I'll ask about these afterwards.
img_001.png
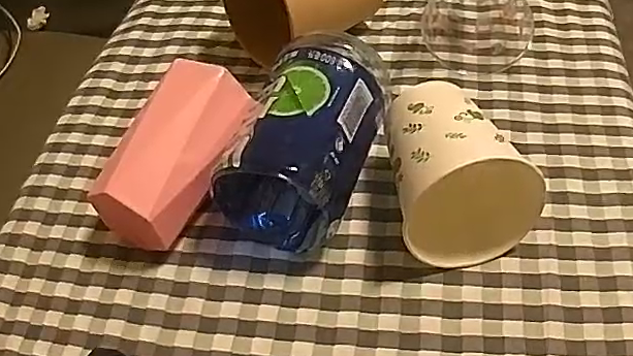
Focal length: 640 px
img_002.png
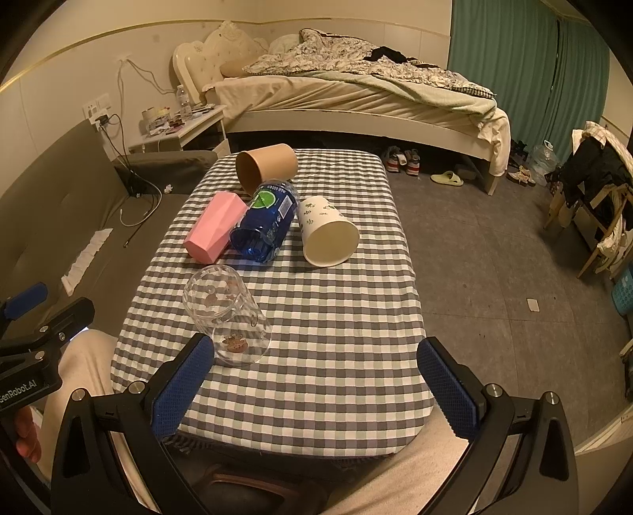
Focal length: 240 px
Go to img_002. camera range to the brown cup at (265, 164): 14 in.
